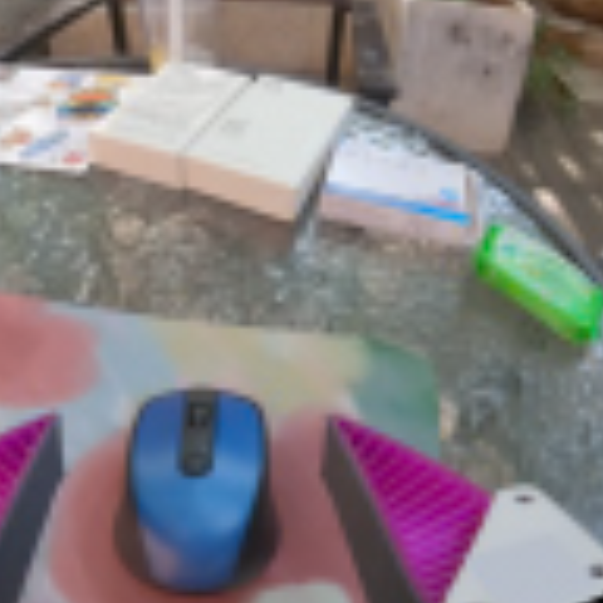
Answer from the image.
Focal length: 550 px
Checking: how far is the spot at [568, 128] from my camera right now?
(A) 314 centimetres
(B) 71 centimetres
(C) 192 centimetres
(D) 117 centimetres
C
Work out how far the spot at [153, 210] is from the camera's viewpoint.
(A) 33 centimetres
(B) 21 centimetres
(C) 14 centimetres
A
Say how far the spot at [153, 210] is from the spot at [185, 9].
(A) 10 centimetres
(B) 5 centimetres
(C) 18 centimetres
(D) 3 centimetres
C
